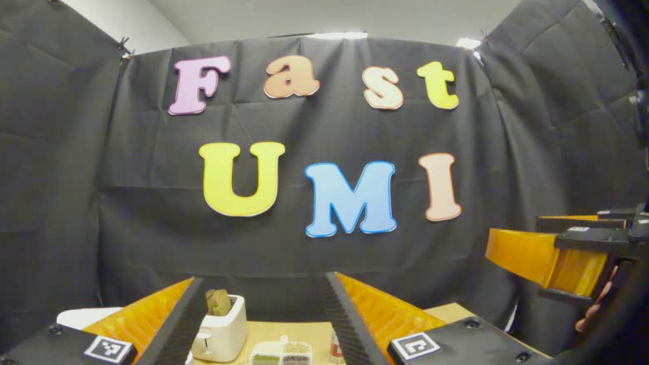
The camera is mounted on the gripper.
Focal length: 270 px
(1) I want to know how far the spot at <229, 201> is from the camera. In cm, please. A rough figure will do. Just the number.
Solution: 97
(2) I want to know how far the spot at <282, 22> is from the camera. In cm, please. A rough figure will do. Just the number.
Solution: 221
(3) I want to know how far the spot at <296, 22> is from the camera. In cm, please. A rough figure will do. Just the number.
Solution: 224
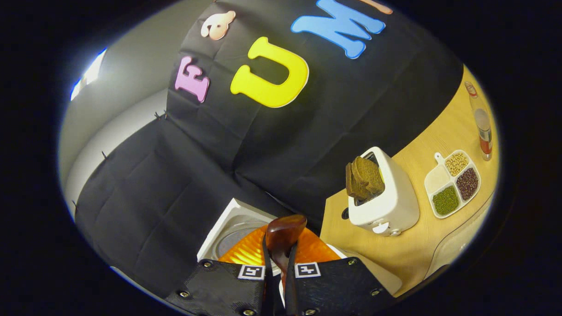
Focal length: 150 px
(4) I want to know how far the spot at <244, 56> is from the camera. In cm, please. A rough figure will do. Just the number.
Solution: 48
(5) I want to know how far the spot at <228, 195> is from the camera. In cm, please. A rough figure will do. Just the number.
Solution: 80
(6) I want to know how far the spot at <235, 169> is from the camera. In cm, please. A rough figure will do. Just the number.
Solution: 83
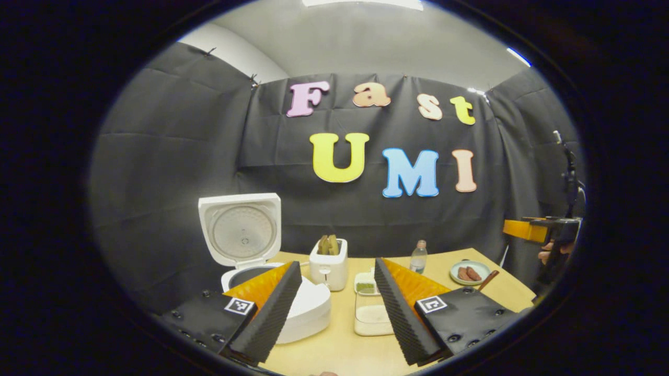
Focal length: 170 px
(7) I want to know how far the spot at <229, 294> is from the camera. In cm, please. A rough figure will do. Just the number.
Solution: 7
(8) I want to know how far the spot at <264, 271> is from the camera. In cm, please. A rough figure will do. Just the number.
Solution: 46
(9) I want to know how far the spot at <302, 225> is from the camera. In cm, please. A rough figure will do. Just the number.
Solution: 97
